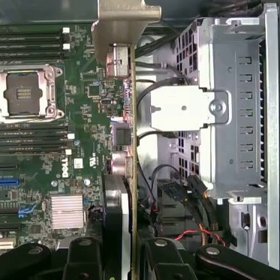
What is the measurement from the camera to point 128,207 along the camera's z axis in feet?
0.426

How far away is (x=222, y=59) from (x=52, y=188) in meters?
0.261

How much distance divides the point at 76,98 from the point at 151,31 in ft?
0.457

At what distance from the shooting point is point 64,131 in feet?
1.256

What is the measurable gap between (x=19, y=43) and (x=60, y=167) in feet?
0.561

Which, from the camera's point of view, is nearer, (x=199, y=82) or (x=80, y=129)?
(x=199, y=82)

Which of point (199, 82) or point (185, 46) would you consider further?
point (185, 46)

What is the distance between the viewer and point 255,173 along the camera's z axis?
340 millimetres

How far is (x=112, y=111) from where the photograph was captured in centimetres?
39.1

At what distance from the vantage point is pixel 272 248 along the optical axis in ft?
0.908

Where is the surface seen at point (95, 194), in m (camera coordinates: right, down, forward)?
(-0.060, 0.074, 0.396)

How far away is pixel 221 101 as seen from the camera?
33.1cm

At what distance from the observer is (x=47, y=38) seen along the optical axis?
37.1 cm

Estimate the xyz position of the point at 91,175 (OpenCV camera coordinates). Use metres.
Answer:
(-0.066, 0.048, 0.394)

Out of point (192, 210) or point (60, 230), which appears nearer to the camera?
point (192, 210)

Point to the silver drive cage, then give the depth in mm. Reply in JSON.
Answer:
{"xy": [232, 98], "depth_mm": 332}

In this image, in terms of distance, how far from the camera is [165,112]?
32.2 cm

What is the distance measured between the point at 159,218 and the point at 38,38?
272 millimetres
